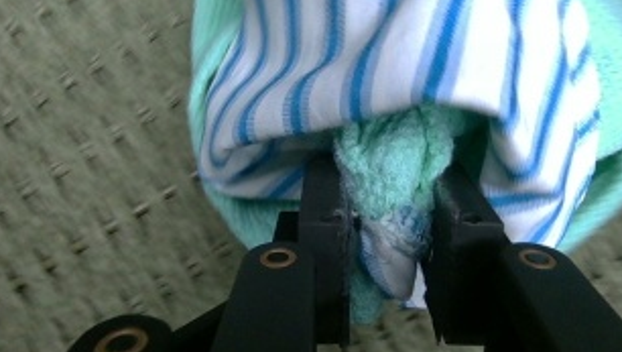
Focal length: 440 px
**Question:** Would you say the spot at (397, 328) lies more than 0.087 m from where the camera is?
[A] Yes [B] No
**Answer:** A

**Question:** The spot at (214, 271) and the spot at (407, 149): which of them is farther from the lens?
[A] the spot at (214, 271) [B] the spot at (407, 149)
**Answer:** A

**Question:** Please report the distance between the lens and the spot at (33, 283).
[A] 0.034 m [B] 0.071 m [C] 0.309 m [D] 0.148 m
**Answer:** D

